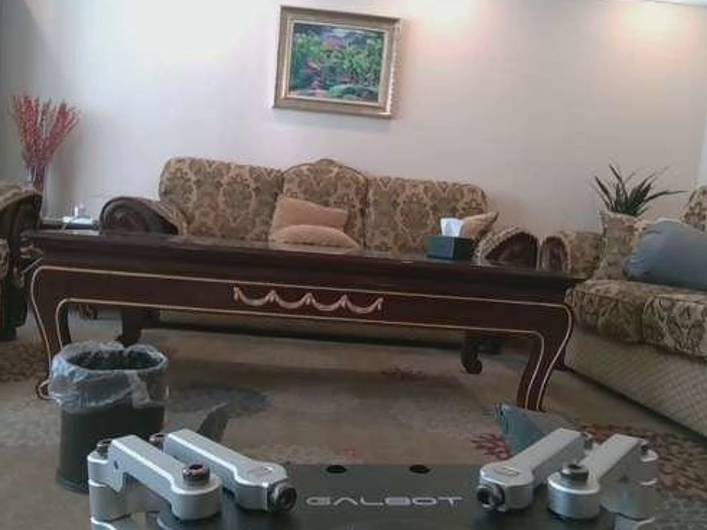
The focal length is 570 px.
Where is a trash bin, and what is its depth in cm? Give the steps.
Location: (107, 389)
Edge pixels: (61, 417), (163, 417)
Size in the image = 163 - 61 = 102 px
True size ≈ 20.8 cm
Distance from the camera = focal length × true size / size in the image = 570 × 20.8 / 102 = 116.2 cm
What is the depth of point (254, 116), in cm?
379.0
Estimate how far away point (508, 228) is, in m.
2.996
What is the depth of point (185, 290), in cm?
172.6
